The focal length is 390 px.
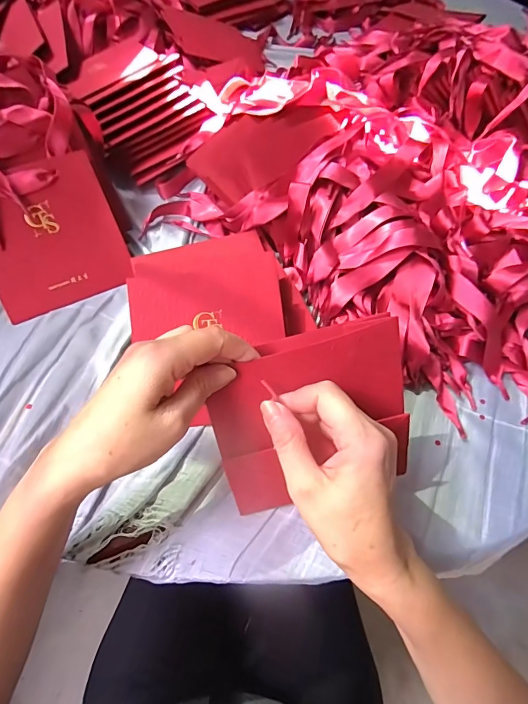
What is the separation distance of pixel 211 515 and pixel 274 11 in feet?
2.956

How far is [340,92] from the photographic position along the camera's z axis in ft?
1.597

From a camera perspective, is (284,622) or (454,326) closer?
(454,326)

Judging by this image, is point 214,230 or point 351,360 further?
point 214,230

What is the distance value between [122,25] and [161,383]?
662 mm

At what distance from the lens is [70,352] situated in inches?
14.81

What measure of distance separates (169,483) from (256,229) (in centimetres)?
28.6

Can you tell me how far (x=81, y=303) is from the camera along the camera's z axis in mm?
414

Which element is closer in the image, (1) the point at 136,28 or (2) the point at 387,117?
(2) the point at 387,117

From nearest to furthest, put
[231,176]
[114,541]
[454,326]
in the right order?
[114,541] → [454,326] → [231,176]

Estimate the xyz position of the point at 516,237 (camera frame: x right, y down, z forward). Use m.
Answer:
(0.254, -0.114, 0.424)

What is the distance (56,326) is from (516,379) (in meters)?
0.471

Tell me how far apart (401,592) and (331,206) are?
0.362m

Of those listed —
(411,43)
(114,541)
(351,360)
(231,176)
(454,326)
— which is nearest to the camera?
(351,360)

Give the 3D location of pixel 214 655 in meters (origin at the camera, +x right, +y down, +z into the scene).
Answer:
(-0.062, 0.377, 0.457)

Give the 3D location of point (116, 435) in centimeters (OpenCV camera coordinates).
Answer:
(-7.7, 4.4, 19.6)

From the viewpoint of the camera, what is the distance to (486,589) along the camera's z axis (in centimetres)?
102.7

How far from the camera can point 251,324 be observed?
0.366 m

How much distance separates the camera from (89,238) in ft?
1.375

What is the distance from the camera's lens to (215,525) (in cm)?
31.1

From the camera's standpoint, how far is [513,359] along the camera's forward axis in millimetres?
414

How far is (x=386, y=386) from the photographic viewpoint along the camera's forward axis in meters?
0.279

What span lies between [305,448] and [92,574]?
3.424ft
